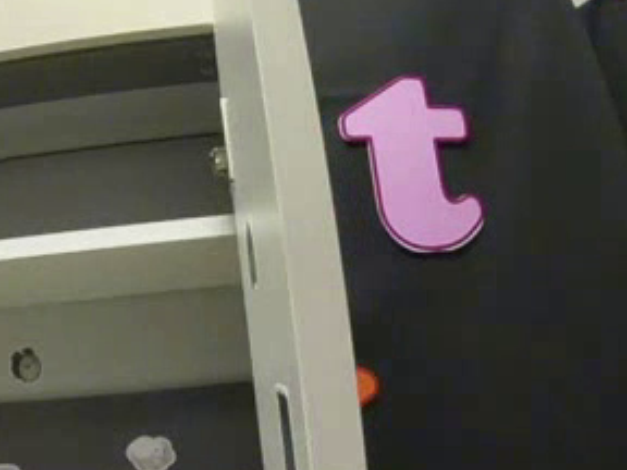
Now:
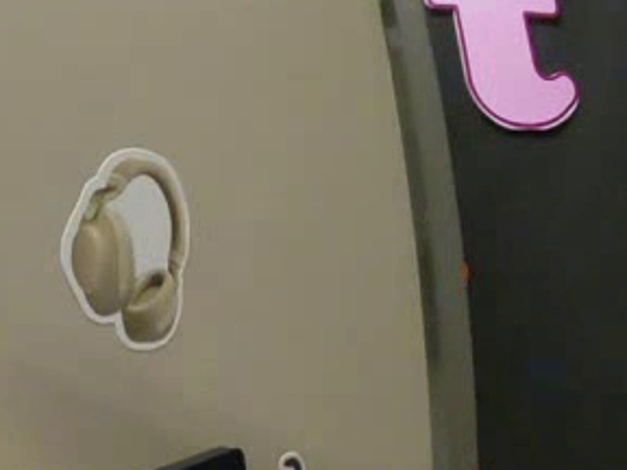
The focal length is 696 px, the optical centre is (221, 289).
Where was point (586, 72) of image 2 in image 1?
[492, 192]
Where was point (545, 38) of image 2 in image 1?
[453, 161]
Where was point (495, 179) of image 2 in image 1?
[403, 295]
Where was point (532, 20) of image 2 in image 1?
[442, 146]
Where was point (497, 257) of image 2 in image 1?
[405, 366]
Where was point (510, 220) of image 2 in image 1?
[417, 332]
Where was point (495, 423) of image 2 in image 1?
out of view
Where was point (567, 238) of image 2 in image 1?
[470, 346]
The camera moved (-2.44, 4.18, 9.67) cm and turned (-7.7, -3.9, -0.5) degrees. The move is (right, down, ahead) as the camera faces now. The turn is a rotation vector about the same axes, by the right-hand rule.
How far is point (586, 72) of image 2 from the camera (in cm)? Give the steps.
In image 1: (492, 192)
Lens distortion: too large to triangulate
Estimated depth: about 76.9 cm
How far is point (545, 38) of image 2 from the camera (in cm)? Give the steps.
In image 1: (453, 161)
Lens distortion: too large to triangulate
Estimated depth: about 77.6 cm
